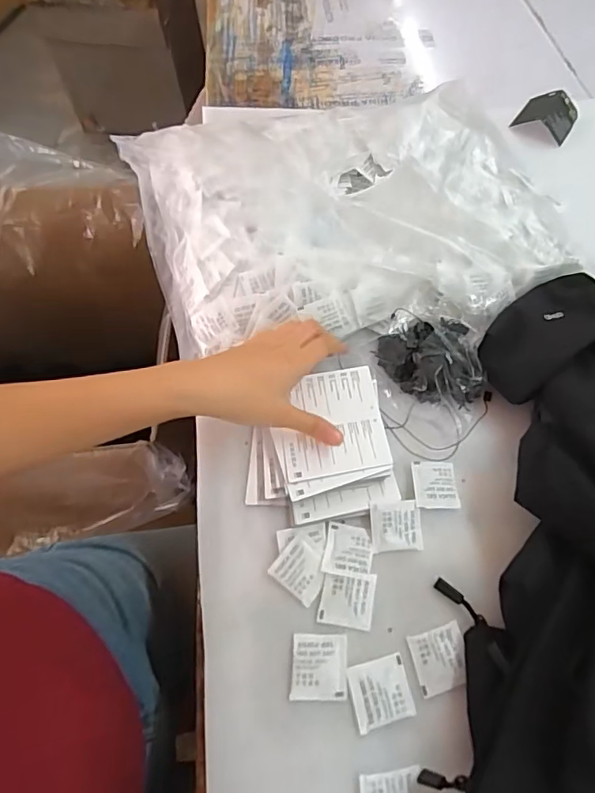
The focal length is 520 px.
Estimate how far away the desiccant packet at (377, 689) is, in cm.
37.1
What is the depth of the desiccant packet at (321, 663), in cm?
38.1
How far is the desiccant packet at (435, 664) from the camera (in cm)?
38.7
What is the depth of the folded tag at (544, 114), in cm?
78.8
